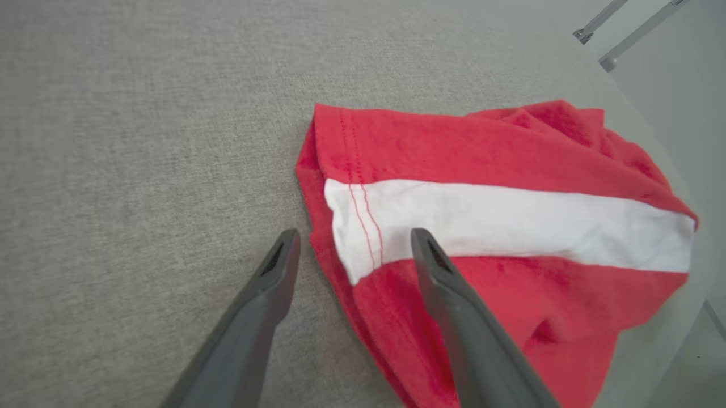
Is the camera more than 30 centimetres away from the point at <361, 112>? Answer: no
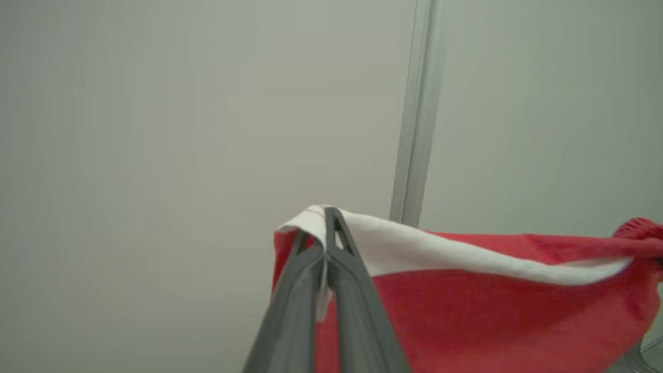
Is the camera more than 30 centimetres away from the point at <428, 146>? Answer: yes
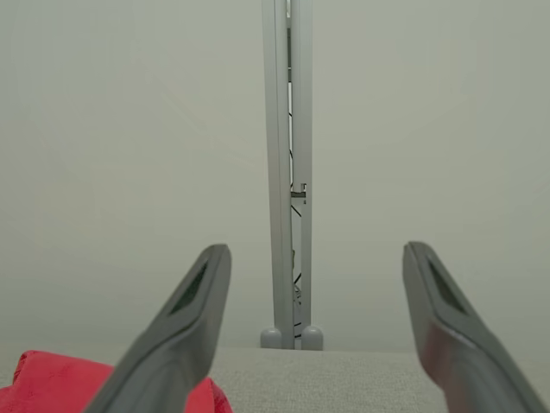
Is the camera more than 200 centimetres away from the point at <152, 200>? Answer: no
